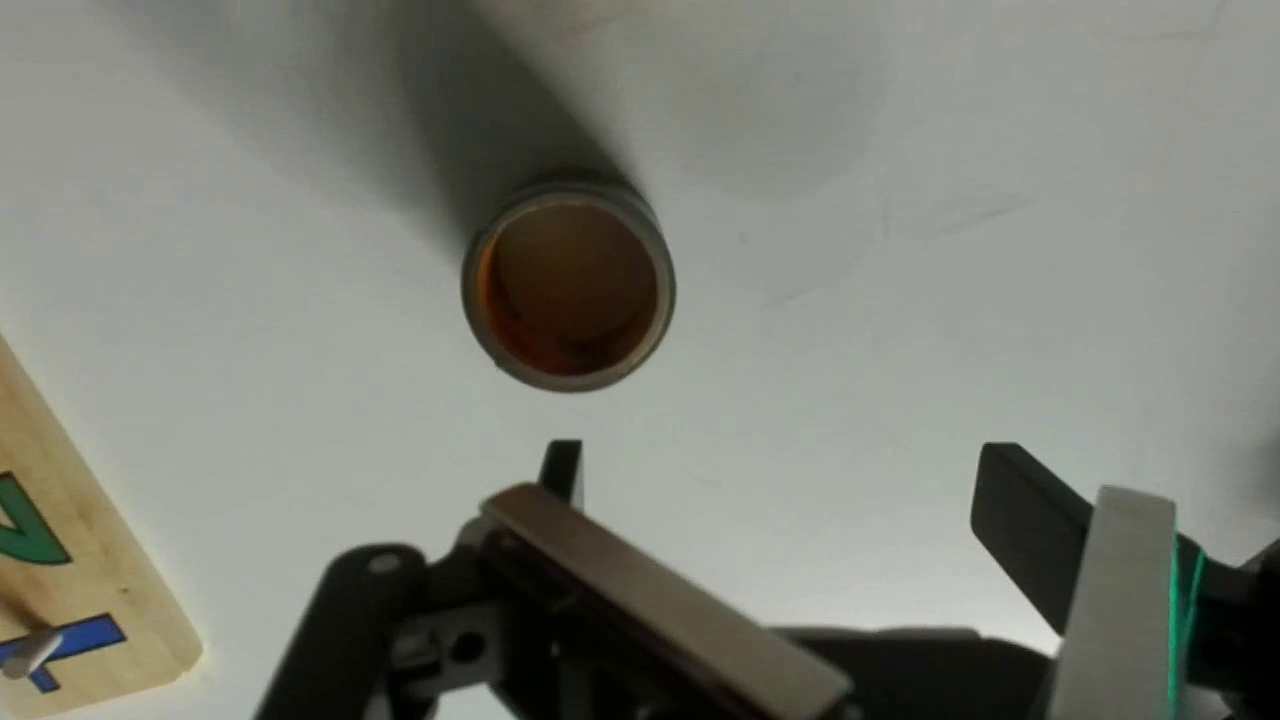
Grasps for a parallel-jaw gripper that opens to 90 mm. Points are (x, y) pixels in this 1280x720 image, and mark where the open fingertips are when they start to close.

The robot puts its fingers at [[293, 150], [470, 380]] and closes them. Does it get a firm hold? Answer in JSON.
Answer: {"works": false, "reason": "misses"}

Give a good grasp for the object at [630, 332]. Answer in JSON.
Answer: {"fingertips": [[431, 233], [709, 309]]}

